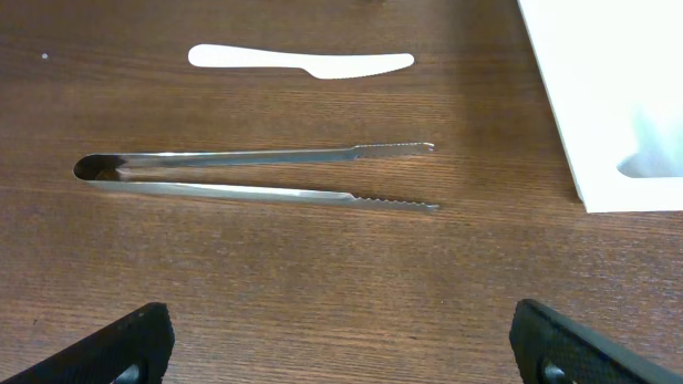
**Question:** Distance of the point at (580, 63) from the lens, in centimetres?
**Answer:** Approximately 23.9 cm.

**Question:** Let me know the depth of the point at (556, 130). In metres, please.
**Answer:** The depth is 0.222 m.

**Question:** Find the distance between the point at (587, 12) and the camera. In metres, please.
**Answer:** That's 0.259 m.

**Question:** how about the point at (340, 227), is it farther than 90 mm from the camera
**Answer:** Yes.

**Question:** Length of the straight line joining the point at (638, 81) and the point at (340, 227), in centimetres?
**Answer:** roughly 21.4 cm

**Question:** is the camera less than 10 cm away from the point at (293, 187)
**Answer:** No.

